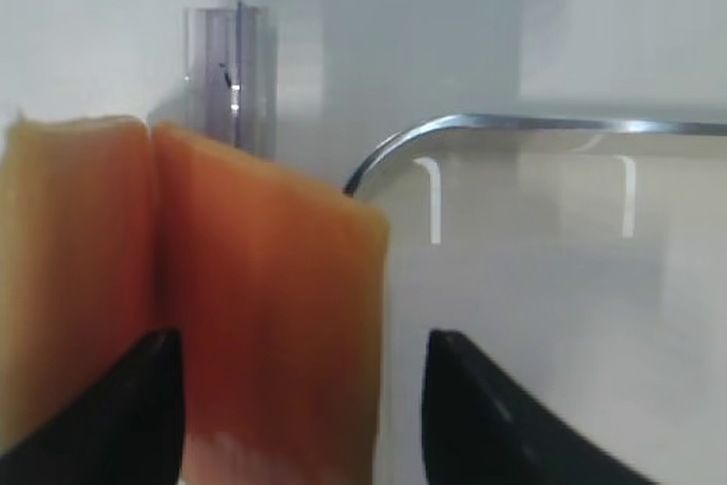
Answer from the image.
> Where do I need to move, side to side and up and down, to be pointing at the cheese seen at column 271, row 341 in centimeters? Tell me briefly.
Correction is 0.6 cm to the left and 0.4 cm up.
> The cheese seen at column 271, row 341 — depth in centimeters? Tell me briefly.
Looks like 11.8 cm.
